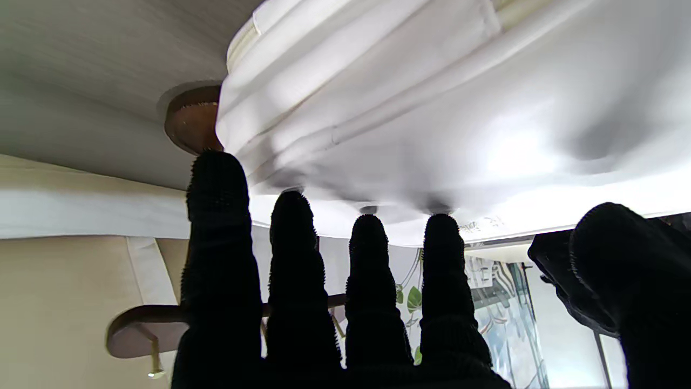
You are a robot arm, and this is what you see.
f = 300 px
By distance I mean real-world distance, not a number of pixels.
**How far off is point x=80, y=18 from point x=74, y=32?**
0.014 meters

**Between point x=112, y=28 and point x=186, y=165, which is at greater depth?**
point x=186, y=165

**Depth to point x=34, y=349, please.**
0.292 meters

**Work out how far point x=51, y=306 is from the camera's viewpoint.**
0.315 meters

